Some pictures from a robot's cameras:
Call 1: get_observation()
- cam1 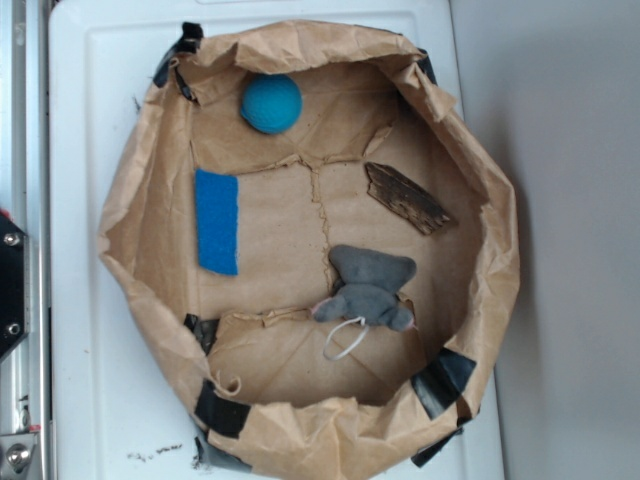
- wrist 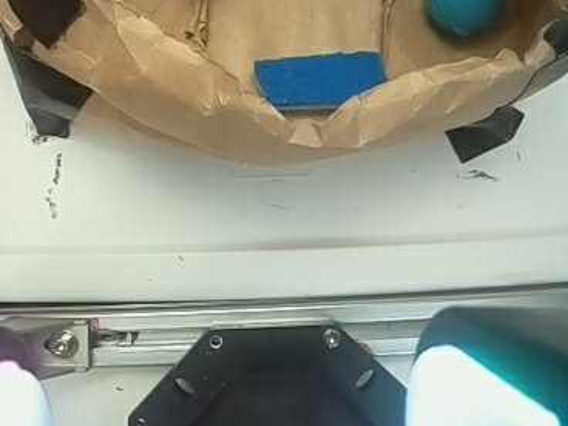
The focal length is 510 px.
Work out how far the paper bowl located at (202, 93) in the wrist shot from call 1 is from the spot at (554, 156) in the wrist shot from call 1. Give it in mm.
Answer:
Somewhere around 232mm.
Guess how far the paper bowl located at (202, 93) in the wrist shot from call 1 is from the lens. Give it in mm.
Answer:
157mm or so.
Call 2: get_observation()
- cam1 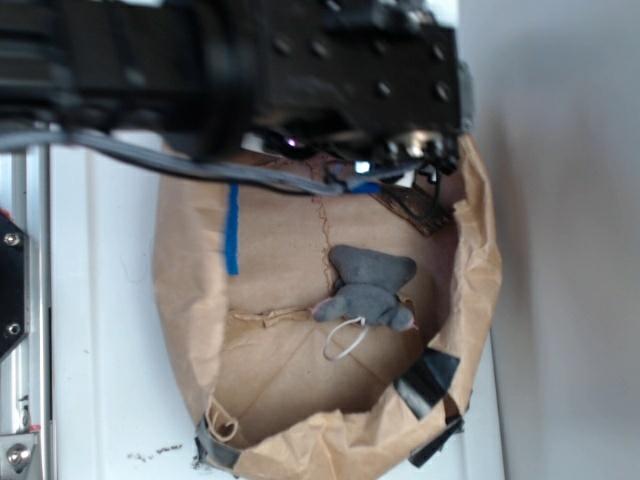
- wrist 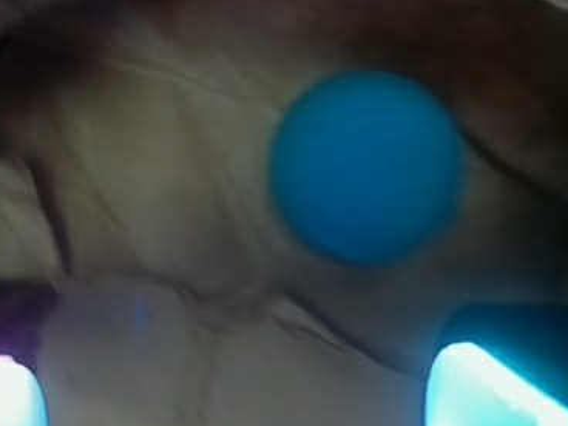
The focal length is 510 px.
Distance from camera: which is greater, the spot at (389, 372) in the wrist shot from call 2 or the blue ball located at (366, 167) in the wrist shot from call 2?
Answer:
That's the spot at (389, 372) in the wrist shot from call 2.
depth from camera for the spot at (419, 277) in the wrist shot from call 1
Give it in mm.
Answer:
Around 293mm.
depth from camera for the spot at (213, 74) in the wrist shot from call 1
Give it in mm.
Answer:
That's 155mm.
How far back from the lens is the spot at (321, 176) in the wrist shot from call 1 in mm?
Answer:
Its depth is about 288mm.
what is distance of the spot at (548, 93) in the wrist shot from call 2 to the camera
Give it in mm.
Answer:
138mm, roughly.
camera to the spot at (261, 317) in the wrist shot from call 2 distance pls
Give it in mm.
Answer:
I'd estimate 123mm.
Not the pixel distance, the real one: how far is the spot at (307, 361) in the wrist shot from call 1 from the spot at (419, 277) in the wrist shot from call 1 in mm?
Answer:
roughly 77mm
